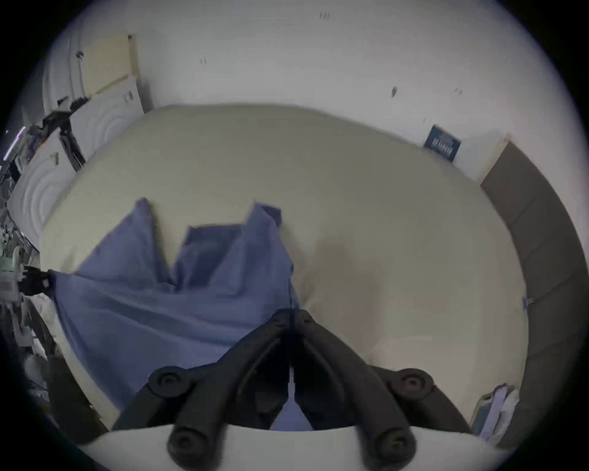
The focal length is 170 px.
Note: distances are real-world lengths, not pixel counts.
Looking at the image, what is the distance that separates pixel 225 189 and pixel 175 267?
0.198m

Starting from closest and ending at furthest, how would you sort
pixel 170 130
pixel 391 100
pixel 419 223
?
pixel 419 223
pixel 391 100
pixel 170 130

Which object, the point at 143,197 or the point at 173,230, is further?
the point at 143,197

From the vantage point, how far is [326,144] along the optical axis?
20.54 inches

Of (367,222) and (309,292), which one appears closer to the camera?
(309,292)

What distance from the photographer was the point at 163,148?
1.678ft

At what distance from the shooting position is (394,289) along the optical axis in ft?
0.784

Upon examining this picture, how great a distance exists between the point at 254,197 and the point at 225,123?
582 millimetres

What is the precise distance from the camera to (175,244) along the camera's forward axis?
262 mm

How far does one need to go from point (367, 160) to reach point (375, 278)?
0.392 metres

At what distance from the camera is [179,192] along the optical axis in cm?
34.7

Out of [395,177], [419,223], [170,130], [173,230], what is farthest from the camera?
[170,130]

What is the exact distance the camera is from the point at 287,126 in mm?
623

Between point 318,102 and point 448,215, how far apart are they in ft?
2.278

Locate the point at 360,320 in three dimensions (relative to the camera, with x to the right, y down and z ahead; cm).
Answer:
(9.1, 11.8, 21.2)

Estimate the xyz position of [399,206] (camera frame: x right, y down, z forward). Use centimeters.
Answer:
(24.4, -6.7, 35.4)

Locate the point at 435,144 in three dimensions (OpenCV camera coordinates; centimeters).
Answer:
(66.3, -43.2, 56.8)

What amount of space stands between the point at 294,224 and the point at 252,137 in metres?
0.426

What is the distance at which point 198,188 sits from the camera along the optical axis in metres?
0.355

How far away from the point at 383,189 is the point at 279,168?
0.265m

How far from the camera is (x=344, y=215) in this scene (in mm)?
326

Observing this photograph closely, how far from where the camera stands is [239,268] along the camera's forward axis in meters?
0.239

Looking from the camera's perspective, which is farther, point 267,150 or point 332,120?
point 332,120
